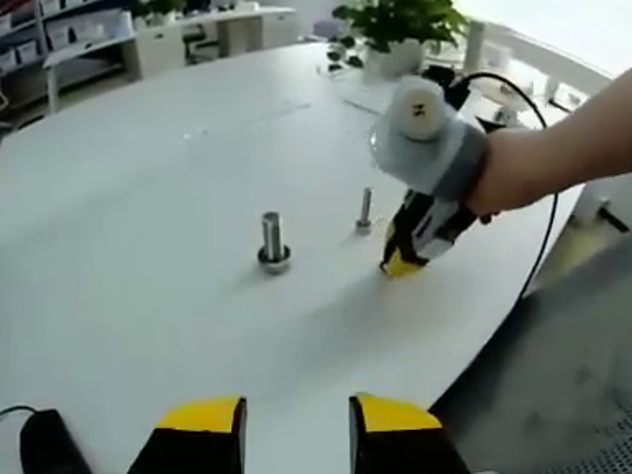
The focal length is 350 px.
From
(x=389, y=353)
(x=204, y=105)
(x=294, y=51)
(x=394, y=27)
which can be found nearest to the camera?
(x=389, y=353)

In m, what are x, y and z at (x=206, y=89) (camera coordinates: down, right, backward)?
(-0.408, -0.295, -0.859)

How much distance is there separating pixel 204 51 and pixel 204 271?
461.9 centimetres

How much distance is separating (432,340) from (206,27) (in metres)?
4.823

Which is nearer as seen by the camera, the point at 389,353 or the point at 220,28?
the point at 389,353

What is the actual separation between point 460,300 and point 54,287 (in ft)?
1.591

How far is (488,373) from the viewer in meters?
0.294

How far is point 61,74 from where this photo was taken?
11.985 ft

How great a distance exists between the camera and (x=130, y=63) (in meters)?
3.083

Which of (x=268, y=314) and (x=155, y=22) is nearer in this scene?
(x=268, y=314)

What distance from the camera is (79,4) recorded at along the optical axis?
3.411 meters

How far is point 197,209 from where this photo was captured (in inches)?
18.14

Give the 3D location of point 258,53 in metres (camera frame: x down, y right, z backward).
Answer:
(-0.714, -0.211, -1.201)

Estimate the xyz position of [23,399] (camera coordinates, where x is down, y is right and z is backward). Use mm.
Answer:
(166, -294, -230)

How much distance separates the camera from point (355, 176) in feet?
1.736

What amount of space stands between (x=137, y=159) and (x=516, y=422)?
68.4 cm

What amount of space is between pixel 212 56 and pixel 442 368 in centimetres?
463.0

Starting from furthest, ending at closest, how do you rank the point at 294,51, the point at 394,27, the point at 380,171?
the point at 294,51
the point at 394,27
the point at 380,171

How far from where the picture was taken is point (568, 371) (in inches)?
11.04

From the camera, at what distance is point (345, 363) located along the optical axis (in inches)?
11.85

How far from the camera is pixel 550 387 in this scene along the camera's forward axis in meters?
0.271

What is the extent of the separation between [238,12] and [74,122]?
2.985 metres

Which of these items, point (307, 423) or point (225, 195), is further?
point (225, 195)
